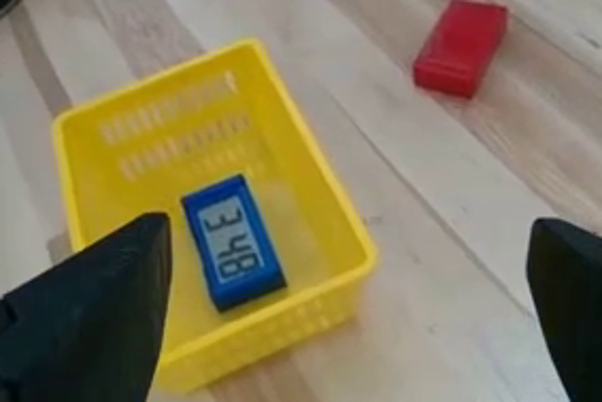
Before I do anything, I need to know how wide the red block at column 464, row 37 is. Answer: 3.7 centimetres.
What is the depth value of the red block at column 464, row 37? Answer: 39.1 centimetres.
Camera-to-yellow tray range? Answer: 37.3 centimetres.
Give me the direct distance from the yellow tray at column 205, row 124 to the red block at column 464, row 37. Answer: 15.4 centimetres.
